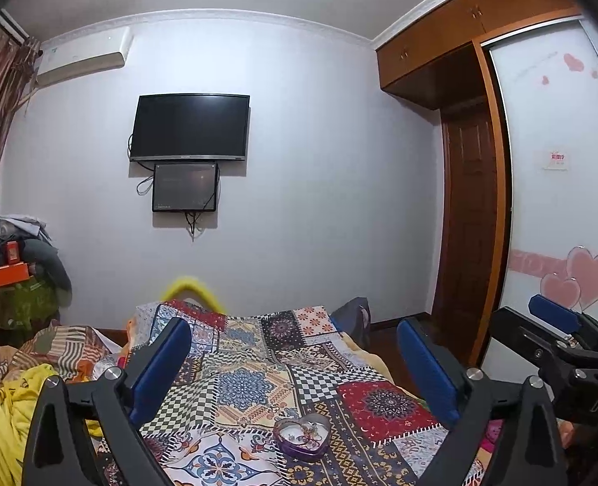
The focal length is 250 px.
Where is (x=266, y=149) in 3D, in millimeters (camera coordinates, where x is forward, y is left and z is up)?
(1544, 206, 600)

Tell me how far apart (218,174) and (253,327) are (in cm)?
93.3

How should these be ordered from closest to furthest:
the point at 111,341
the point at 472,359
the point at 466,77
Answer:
the point at 111,341
the point at 472,359
the point at 466,77

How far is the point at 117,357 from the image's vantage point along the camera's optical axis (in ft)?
2.016

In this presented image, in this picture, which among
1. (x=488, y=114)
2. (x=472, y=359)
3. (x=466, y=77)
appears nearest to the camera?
(x=472, y=359)

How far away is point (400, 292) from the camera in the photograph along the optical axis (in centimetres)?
205.2

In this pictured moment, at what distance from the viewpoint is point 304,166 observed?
1639 mm

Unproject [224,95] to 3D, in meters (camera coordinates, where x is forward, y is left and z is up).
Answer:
(1.340, 0.461, 0.925)

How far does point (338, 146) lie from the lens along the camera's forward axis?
66.93 inches

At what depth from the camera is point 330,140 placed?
1678 millimetres

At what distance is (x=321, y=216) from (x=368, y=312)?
0.725 metres

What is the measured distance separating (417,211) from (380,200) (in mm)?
424

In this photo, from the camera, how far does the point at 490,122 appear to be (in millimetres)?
1401

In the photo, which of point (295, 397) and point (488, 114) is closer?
point (295, 397)

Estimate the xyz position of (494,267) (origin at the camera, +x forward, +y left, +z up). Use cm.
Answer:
(96.3, -95.3, -11.5)

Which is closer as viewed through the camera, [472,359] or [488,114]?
[472,359]

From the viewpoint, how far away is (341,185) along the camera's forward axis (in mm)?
1739

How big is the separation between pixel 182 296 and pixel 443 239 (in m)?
2.135

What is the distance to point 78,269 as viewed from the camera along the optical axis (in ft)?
3.949

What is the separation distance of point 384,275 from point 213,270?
130.8 centimetres

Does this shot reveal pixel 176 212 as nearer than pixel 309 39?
Yes

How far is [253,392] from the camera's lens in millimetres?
460

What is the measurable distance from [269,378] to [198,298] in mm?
1125
